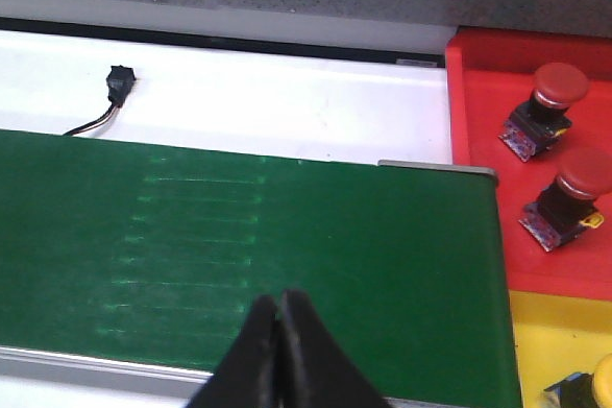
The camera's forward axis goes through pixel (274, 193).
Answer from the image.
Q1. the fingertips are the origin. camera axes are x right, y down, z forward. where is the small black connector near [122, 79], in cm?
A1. (-14.2, -13.6, 35.4)

